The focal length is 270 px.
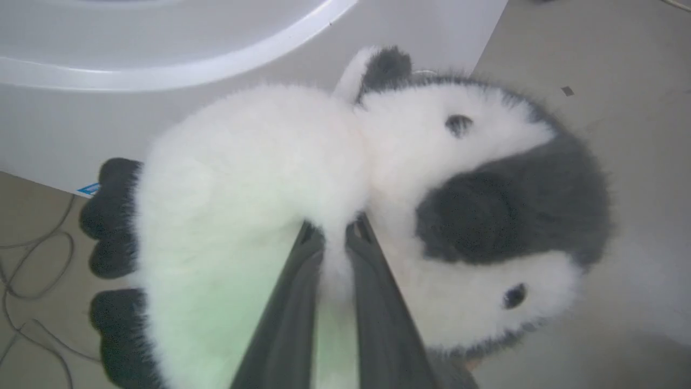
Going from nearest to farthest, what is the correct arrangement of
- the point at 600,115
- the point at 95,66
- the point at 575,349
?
the point at 95,66, the point at 575,349, the point at 600,115

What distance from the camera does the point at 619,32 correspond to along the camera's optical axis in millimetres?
501

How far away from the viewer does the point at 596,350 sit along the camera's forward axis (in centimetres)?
33.4

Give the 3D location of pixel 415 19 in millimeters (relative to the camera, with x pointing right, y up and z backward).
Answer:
(75, 173, -266)

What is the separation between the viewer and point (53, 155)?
0.303m

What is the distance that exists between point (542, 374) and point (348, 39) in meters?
0.482

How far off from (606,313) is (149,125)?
645mm

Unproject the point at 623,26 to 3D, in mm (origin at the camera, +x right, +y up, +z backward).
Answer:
(583, 337, -505)

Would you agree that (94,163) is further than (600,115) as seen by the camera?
No

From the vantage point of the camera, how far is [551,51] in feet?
1.659

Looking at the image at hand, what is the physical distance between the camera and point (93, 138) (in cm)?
29.7

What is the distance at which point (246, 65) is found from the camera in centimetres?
26.7

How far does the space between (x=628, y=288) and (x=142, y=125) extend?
678 millimetres

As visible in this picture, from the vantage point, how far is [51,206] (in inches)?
20.62

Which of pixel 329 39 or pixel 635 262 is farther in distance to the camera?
pixel 635 262

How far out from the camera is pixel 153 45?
9.38 inches
